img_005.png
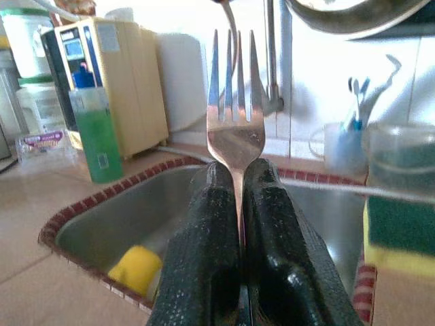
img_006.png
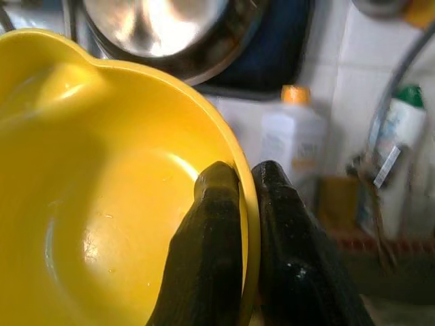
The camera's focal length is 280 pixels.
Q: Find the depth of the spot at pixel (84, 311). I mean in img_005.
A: 23.8 centimeters.
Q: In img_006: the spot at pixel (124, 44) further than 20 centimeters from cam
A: Yes.
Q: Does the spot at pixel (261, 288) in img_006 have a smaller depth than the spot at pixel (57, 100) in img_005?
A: Yes.
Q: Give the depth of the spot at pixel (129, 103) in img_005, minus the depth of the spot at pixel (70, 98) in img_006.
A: 44.8 centimeters.
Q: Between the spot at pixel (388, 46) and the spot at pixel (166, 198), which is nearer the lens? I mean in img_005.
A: The spot at pixel (388, 46).
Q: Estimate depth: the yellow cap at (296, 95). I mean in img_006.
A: 38.7 centimeters.
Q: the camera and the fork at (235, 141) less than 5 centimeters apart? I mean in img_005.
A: No.
